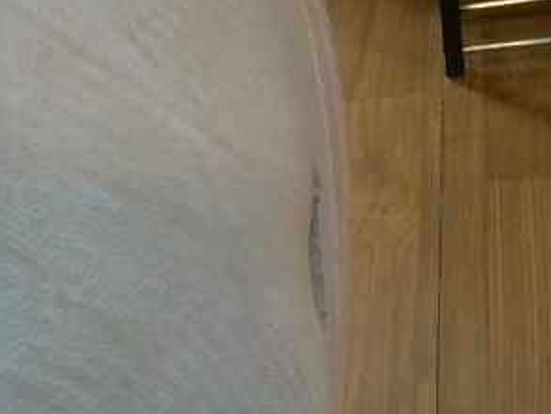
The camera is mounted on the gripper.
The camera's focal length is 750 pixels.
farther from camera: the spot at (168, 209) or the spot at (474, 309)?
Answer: spot at (474, 309)
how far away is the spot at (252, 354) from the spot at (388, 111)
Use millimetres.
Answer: 658
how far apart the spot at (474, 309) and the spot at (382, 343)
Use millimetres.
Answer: 73
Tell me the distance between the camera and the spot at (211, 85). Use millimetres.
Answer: 70
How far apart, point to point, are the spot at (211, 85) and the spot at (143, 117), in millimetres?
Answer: 8
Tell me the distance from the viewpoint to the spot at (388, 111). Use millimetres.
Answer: 705
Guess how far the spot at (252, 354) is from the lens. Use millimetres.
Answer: 63
